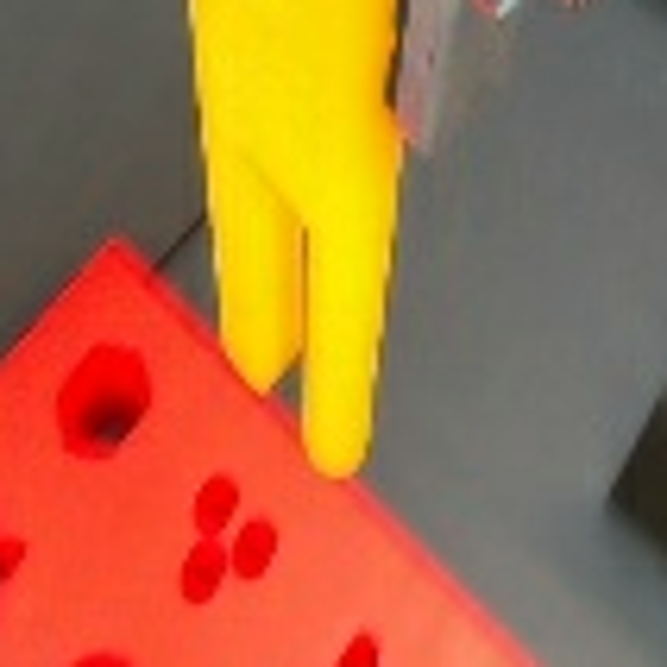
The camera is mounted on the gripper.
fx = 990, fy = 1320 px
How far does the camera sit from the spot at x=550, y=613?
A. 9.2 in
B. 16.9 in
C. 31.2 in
B

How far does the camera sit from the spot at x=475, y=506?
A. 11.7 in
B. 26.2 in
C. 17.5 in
C

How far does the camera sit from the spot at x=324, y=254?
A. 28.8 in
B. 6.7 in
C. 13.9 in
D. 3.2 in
B

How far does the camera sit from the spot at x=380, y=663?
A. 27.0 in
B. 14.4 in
B

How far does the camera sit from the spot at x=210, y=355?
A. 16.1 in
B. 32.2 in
A

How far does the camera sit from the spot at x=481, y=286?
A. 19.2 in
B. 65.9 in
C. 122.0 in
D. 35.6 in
A

